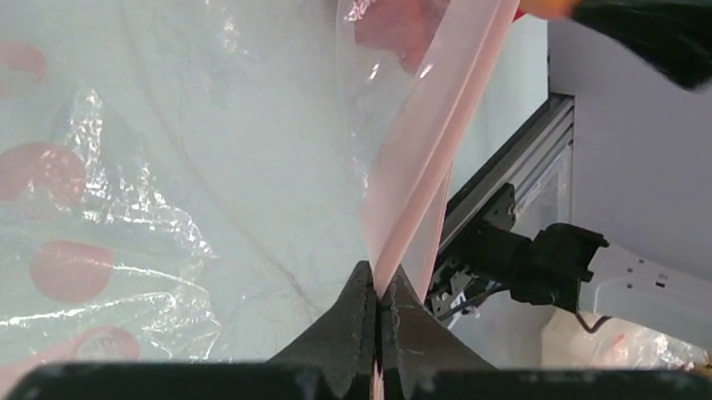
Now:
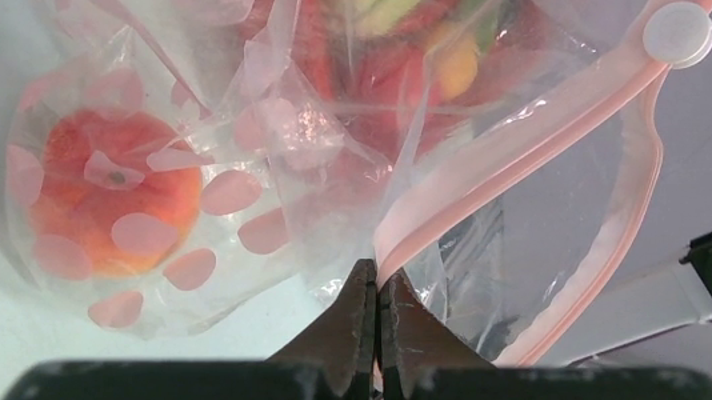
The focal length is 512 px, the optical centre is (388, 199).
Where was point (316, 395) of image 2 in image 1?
on the gripper
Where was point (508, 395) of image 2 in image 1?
on the gripper
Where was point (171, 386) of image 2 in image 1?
on the gripper
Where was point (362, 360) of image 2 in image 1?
on the gripper
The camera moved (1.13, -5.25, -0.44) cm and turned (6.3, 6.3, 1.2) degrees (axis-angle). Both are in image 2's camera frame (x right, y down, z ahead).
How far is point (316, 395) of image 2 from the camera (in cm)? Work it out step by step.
Same point in image 1: it moves with the camera, so can't triangulate
Depth: about 3.5 cm
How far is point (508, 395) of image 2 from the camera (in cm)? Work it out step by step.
Same point in image 1: it moves with the camera, so can't triangulate
Depth: about 3.0 cm
